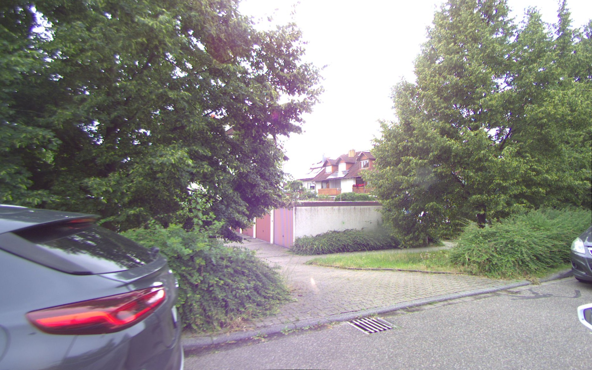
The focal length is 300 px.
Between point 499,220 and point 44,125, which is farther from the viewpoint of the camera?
point 499,220

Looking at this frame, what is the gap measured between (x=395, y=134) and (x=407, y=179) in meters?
1.79

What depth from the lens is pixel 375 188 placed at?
505 inches

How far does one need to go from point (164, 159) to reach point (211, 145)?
1.67 meters

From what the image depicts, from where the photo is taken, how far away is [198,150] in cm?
514

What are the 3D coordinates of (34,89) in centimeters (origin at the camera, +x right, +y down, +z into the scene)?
(-440, -156, 506)

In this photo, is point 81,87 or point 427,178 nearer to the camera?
point 81,87

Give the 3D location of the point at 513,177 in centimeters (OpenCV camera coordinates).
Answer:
(674, -30, 951)

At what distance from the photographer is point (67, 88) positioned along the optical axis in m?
5.36

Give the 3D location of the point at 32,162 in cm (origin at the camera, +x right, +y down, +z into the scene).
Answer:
(-552, -49, 632)

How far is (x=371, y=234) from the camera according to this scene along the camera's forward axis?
651 inches

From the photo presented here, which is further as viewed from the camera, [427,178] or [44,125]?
[427,178]

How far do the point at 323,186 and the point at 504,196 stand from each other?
146 ft

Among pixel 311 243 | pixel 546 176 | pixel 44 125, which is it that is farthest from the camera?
pixel 311 243

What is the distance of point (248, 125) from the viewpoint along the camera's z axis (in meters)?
5.76

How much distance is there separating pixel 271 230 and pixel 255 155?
10.8m

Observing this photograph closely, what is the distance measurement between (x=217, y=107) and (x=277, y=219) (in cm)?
1210

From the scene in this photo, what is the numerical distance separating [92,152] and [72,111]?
711 mm

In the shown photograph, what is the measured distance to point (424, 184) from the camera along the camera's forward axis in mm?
11156

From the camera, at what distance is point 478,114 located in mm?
10095

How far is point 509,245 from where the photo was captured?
21.8 feet

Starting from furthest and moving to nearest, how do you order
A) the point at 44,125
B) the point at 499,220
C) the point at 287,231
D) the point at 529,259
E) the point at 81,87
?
the point at 287,231 > the point at 499,220 > the point at 529,259 > the point at 81,87 > the point at 44,125

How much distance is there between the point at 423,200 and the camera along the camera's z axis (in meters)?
11.2
